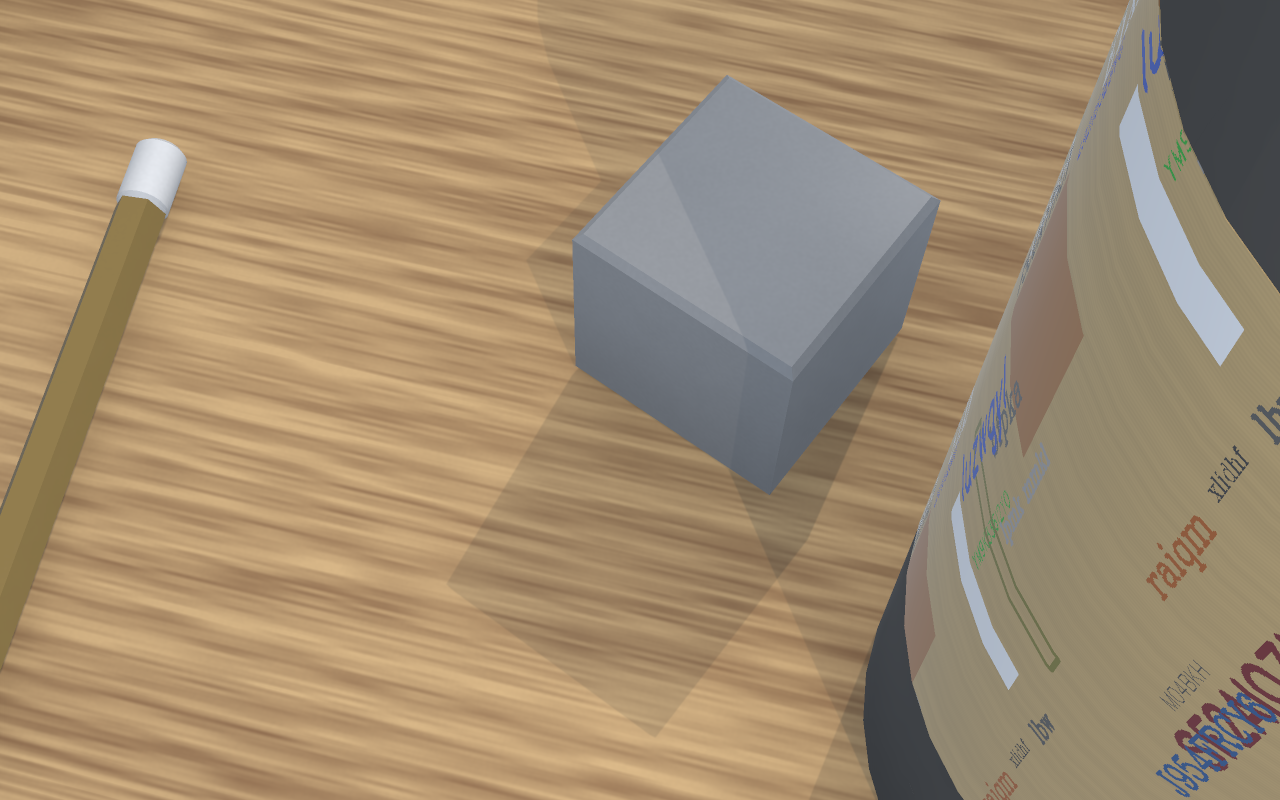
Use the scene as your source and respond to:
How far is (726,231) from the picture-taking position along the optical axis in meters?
0.250

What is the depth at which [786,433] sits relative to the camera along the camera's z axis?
0.256 m

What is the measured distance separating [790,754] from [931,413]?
0.213 ft

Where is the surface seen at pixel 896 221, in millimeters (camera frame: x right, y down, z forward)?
(39, -27, 251)

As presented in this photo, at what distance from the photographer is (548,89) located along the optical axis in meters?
0.314

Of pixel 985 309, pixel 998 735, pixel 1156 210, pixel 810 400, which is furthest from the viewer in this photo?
pixel 985 309

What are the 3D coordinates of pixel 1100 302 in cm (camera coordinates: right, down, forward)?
(3.7, -0.8, 13.5)

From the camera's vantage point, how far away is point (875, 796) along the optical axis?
25.0cm

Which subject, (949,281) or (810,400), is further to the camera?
(949,281)

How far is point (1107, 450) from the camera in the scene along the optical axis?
14.0cm

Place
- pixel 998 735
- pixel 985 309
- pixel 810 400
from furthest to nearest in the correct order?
pixel 985 309, pixel 810 400, pixel 998 735

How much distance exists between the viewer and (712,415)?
26.4cm

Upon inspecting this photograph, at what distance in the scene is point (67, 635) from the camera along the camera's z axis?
0.851 feet

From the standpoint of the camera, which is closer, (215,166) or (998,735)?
(998,735)

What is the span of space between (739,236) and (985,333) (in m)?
0.062

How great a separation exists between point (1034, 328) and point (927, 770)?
0.085m

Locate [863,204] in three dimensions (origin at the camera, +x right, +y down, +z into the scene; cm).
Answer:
(3.4, -3.0, 25.3)

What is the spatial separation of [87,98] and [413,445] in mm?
98

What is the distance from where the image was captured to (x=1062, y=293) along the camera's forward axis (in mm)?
145

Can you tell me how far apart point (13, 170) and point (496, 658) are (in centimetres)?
13.0

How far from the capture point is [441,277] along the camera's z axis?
0.293 m

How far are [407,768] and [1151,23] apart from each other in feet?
0.554
